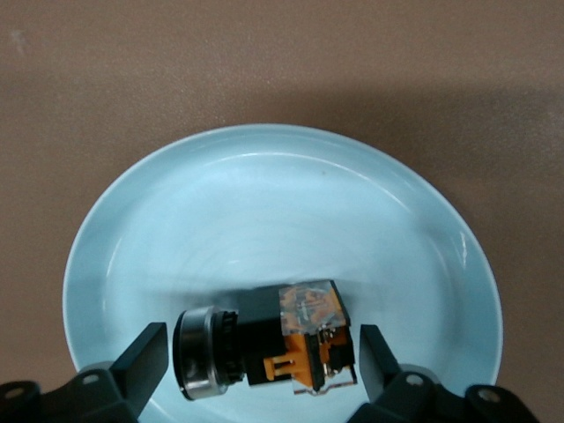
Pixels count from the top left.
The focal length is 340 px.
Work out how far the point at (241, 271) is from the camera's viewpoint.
15.0 cm.

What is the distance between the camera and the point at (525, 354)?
I'd estimate 15.3 cm.

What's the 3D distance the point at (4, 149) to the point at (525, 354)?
It's about 25.1 cm.

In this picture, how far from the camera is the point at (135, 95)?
I'd say 13.8 cm.

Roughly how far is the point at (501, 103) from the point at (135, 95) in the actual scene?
Looks like 14.2 cm.

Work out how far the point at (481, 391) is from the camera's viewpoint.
The point at (481, 391) sits about 9.9 cm away.

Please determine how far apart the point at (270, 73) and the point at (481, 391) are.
My estimate is 12.8 cm.

